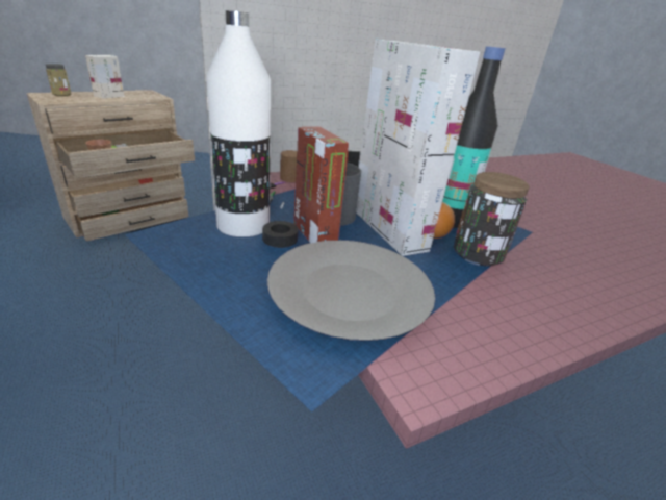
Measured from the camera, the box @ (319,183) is 0.551 meters away.
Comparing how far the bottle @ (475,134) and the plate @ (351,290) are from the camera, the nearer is the plate.
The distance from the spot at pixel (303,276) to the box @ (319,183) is 0.137 meters.
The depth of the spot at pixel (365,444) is 1.011 meters.
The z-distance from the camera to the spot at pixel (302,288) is 0.504 meters.
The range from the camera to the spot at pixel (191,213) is 2.083 meters.
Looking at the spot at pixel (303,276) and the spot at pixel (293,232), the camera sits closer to the spot at pixel (303,276).
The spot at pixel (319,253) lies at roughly 0.569 meters from the camera.
